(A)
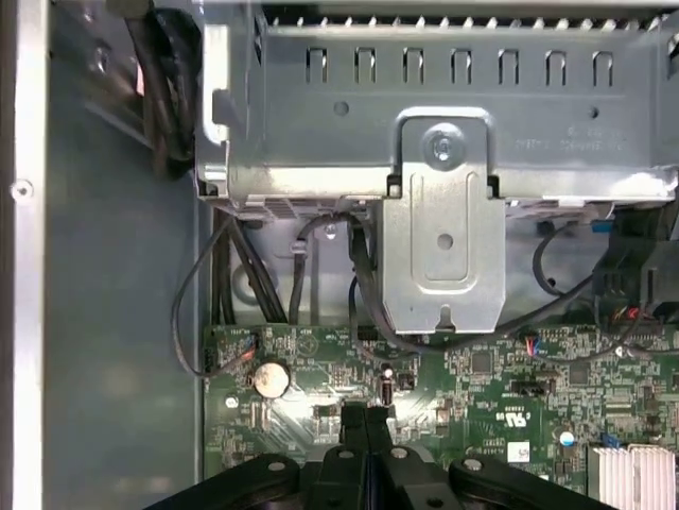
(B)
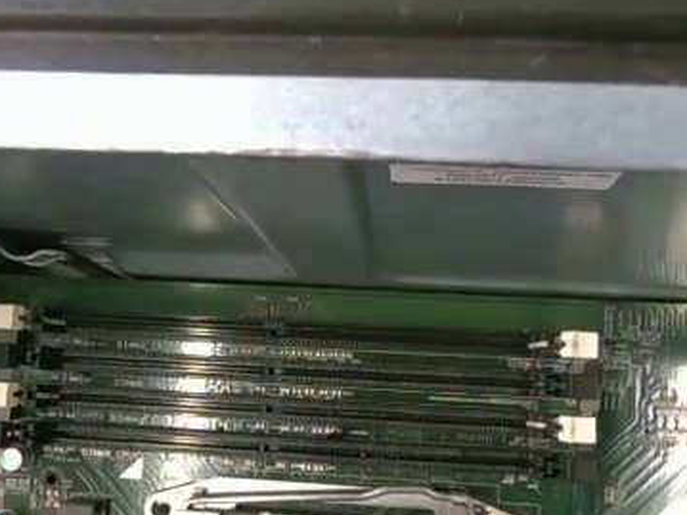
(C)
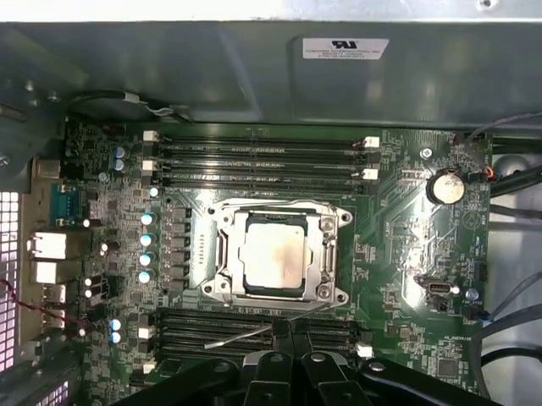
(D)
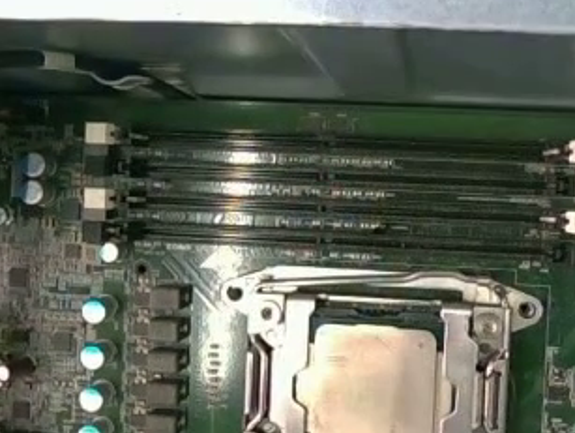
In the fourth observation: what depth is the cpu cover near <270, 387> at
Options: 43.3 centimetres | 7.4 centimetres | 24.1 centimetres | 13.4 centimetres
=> 24.1 centimetres
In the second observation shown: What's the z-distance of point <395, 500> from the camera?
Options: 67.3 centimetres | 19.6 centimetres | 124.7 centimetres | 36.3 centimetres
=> 19.6 centimetres
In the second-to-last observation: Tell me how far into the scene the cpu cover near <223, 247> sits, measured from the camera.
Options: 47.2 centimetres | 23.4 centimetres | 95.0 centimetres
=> 23.4 centimetres
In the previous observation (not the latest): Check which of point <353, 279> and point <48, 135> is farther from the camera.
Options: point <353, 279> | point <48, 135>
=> point <353, 279>
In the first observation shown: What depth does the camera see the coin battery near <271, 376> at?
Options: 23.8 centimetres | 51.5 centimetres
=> 23.8 centimetres
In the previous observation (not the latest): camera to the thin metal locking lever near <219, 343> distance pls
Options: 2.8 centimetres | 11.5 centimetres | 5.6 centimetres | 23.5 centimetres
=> 23.5 centimetres
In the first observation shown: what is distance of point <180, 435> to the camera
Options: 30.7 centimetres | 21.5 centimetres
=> 21.5 centimetres
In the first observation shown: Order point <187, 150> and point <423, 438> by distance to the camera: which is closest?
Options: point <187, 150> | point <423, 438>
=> point <187, 150>
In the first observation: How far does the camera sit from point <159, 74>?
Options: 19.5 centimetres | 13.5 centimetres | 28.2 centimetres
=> 13.5 centimetres
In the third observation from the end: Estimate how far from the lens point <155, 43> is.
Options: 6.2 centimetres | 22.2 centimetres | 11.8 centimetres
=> 6.2 centimetres
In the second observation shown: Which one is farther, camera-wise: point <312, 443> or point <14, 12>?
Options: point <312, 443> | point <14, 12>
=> point <312, 443>
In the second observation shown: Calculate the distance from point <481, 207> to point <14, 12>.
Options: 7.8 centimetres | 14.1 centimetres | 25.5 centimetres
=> 7.8 centimetres
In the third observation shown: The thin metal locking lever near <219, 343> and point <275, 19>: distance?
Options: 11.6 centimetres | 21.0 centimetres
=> 21.0 centimetres
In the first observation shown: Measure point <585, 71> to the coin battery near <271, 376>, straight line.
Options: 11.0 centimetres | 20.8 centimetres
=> 20.8 centimetres
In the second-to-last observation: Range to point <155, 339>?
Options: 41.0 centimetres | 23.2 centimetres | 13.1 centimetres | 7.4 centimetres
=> 23.2 centimetres
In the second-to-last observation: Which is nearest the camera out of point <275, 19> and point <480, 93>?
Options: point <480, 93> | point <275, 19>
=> point <275, 19>
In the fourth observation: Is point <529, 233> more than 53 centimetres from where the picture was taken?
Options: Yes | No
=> No
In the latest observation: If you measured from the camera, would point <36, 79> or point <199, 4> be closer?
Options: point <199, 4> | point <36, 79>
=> point <199, 4>
